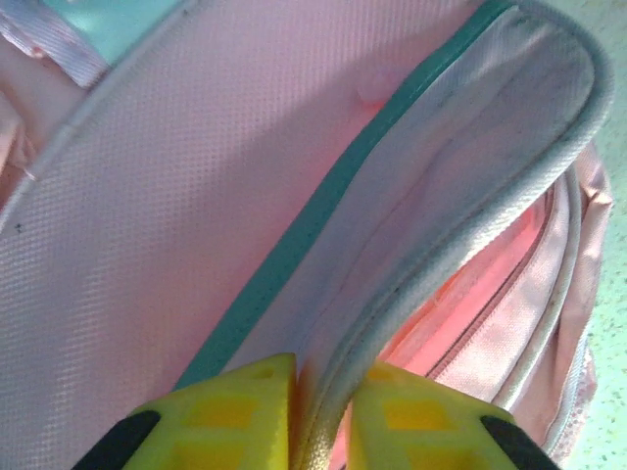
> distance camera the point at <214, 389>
~0.072 m
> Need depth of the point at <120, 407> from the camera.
~0.131 m
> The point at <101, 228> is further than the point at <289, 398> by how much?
~0.059 m
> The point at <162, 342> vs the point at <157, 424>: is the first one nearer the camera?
no
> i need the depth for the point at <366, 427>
~0.060 m
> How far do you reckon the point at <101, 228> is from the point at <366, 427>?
~0.115 m
